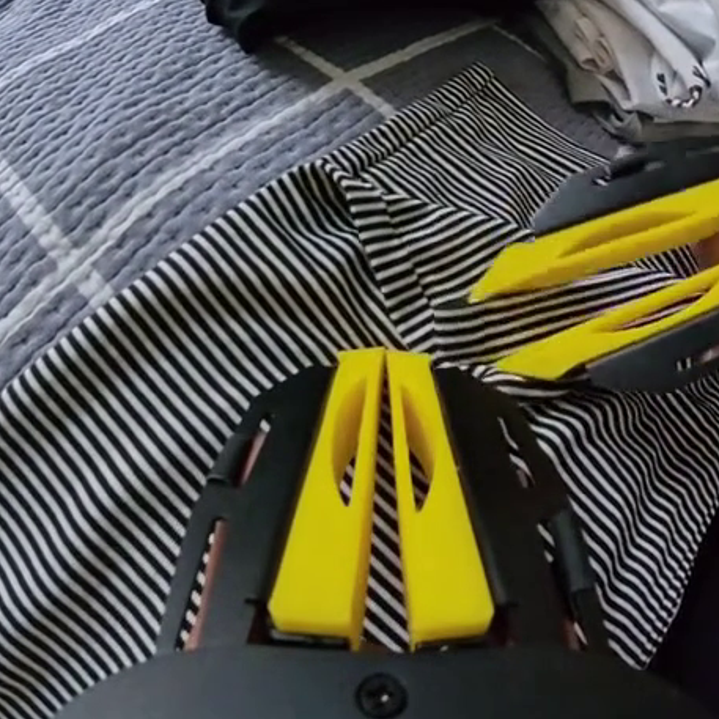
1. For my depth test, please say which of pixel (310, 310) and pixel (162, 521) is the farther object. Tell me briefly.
Pixel (310, 310) is deeper.
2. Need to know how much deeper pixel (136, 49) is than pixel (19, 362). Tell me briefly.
67 mm behind.
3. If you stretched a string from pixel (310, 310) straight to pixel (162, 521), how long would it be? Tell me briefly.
About 100 mm.
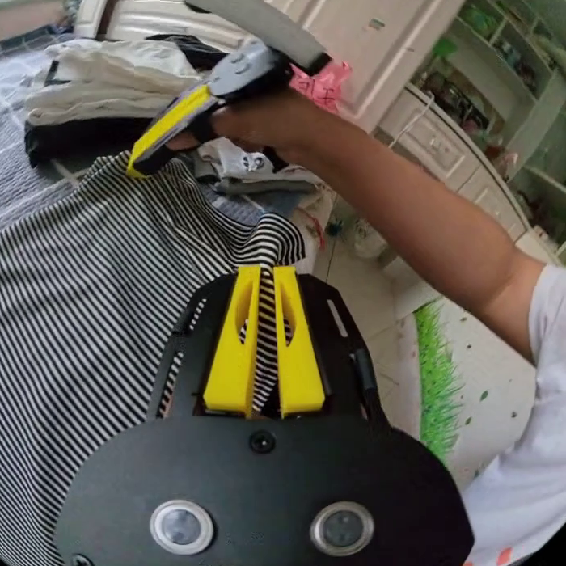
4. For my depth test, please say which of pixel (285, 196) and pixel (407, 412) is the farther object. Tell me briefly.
Pixel (407, 412) is deeper.
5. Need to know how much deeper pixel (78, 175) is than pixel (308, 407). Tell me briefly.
136 mm behind.
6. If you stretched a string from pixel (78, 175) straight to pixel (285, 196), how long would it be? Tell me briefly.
About 347 mm.
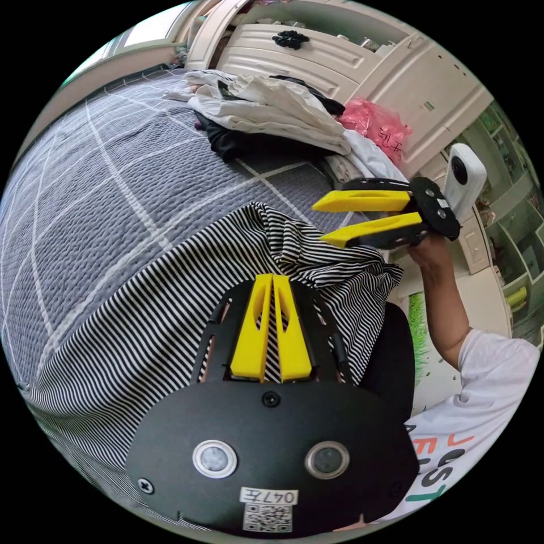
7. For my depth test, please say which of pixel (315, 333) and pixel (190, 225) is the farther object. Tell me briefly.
Pixel (190, 225) is deeper.
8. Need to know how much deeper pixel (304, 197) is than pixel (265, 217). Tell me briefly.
84 mm behind.
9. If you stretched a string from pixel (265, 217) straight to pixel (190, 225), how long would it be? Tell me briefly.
About 93 mm.
